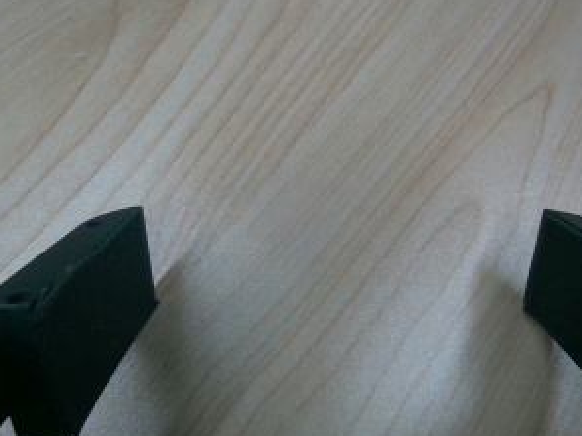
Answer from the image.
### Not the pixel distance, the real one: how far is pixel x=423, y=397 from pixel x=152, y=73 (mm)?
116 mm

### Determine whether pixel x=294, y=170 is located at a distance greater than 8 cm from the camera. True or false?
true

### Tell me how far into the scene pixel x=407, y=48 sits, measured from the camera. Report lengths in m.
0.135 m

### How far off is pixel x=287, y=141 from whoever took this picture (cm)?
12.0 cm

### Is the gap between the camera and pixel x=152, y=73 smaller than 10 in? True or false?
true

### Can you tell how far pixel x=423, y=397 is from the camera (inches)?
3.5 in

